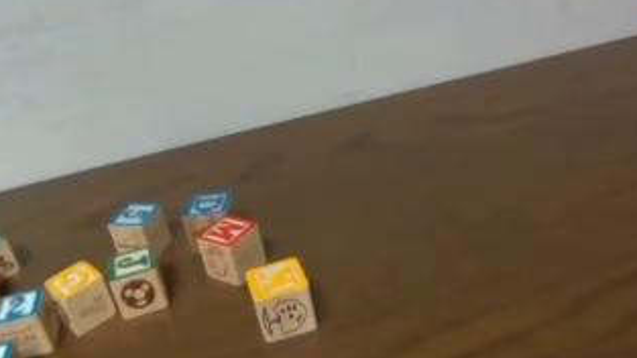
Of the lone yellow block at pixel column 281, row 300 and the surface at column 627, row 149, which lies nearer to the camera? lone yellow block at pixel column 281, row 300
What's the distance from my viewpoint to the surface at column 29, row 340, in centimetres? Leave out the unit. 37.0
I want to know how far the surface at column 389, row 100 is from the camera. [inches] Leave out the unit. 24.7
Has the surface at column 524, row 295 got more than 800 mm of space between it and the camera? No.
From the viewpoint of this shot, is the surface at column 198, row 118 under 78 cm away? Yes.
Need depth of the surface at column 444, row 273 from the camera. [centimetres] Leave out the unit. 39.3
